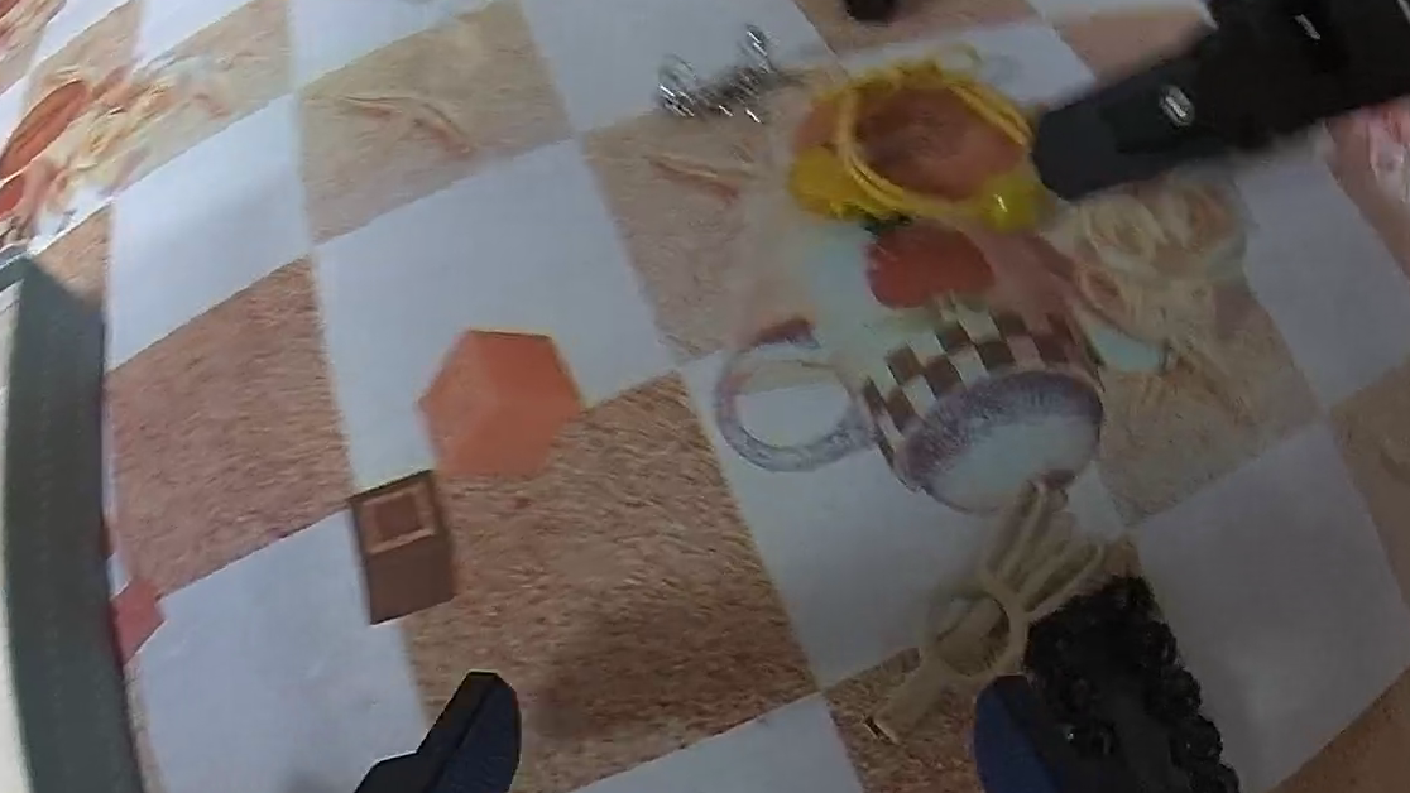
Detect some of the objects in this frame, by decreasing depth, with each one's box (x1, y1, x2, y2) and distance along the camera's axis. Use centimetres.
- silver hair clip: [658, 25, 796, 122]; 17.2 cm
- yellow hair tie: [788, 58, 1042, 231]; 15.4 cm

